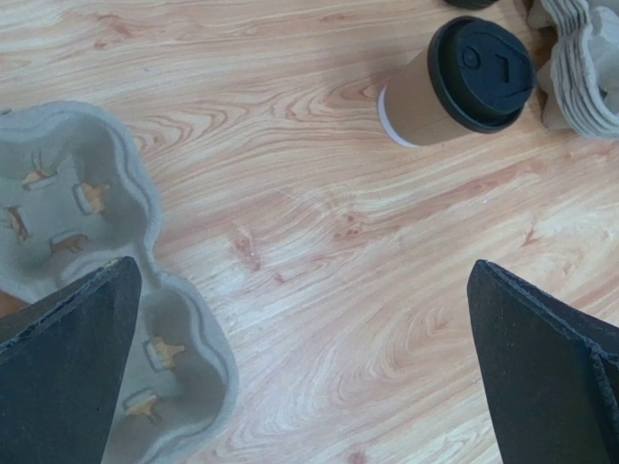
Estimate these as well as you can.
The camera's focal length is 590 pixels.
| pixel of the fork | can't see any fork |
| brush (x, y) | not in the image |
